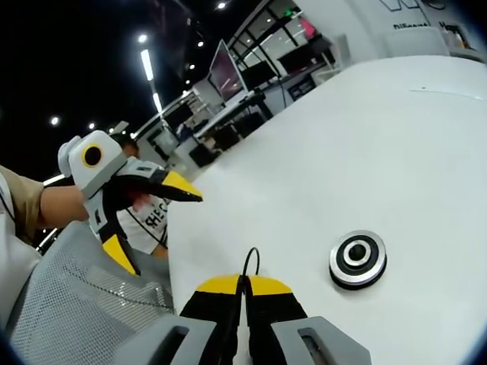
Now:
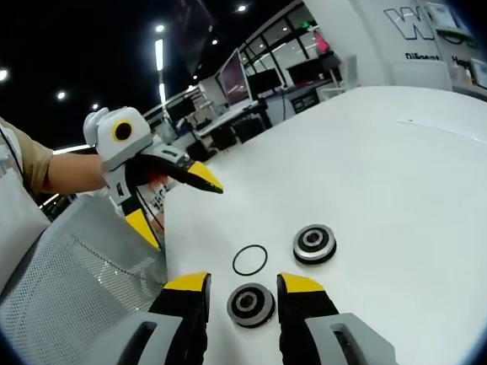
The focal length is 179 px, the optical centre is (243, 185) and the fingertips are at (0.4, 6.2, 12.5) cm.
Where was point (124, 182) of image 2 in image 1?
[101, 208]
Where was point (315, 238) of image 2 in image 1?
[361, 253]
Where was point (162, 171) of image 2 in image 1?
[142, 189]
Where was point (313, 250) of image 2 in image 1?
[357, 270]
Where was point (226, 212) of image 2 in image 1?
[227, 216]
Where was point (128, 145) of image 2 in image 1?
[101, 169]
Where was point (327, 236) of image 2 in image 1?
[376, 248]
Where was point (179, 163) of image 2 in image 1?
[152, 178]
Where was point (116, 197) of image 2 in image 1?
[95, 225]
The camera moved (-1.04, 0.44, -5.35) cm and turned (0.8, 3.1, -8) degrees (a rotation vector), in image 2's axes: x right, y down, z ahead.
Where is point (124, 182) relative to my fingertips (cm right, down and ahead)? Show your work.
Same point in image 1: (101, 208)
Lens distortion: too large to triangulate
Estimated depth ≈ 17.9 cm
Right of the camera ≈ -14.2 cm
Down from the camera ≈ -0.4 cm
Offset = (right, down, depth) - fingertips = (-14.2, -0.4, 17.9) - (0.4, 6.2, 12.5) = (-14.6, -6.6, 5.4) cm
Between the fingers? no
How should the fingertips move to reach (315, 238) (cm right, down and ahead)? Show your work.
Same point in image 1: (361, 253)
Lens distortion: too large to triangulate
Estimated depth ≈ 16.0 cm
Right of the camera ≈ 7.1 cm
Down from the camera ≈ 5.2 cm
Offset = (right, down, depth) - fingertips = (7.1, 5.2, 16.0) - (0.4, 6.2, 12.5) = (6.7, -1.0, 3.5) cm
Between the fingers? no
